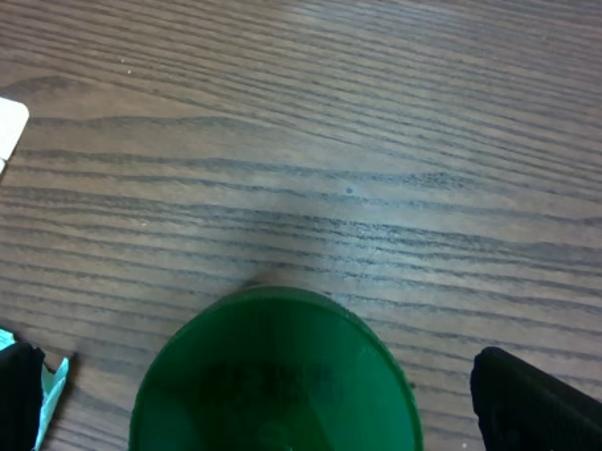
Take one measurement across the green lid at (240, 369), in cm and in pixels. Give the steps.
Actual size ≈ 5.6 cm
Opposite edges: (150, 369), (400, 369)
Apparent size = 400 - 150 = 250 px
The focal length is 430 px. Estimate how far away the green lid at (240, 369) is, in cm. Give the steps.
Depth = focal length · actual size / apparent size = 430 · 5.6 / 250 = 9.6 cm
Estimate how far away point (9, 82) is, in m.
0.200
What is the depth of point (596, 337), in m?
0.172
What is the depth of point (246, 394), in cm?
9.6
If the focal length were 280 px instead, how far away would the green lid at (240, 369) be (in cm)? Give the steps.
Depth = focal length · actual size / apparent size = 280 · 5.6 / 250 = 6.3 cm
